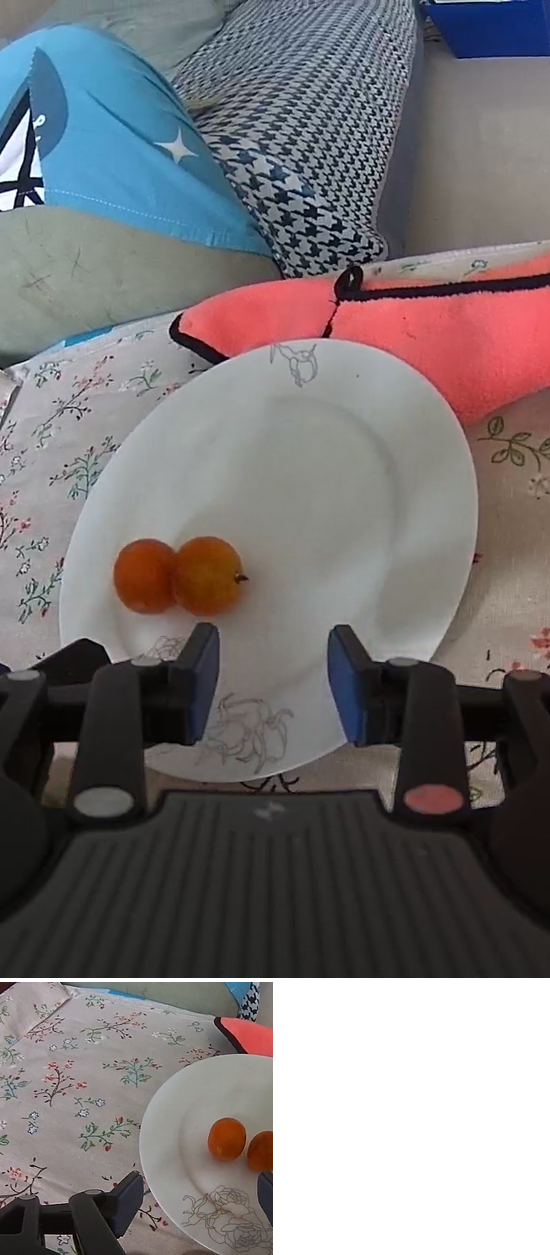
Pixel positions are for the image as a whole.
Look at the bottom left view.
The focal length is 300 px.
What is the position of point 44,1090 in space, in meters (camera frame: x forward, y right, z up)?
(0.283, -0.089, 0.025)

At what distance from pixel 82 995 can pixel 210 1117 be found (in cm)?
26.1

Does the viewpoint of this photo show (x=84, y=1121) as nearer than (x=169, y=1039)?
Yes

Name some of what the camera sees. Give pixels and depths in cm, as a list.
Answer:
- floral tablecloth (19,1089): 28.7 cm

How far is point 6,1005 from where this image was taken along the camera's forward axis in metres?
0.334

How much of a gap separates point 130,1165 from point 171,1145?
3.5 centimetres

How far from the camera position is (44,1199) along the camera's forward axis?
21.4 cm

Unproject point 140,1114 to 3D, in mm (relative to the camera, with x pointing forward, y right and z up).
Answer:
(266, 3, 3)

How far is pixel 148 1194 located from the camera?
0.214m

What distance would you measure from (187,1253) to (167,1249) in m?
0.014

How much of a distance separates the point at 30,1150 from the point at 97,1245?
18.3cm

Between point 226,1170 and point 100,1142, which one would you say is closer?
point 226,1170

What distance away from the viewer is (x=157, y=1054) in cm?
32.3

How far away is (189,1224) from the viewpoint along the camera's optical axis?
18.9 centimetres

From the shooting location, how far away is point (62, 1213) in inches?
3.79

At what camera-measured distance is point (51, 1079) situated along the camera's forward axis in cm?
29.4

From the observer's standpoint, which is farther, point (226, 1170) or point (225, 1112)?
point (225, 1112)

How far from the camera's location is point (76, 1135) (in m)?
0.251
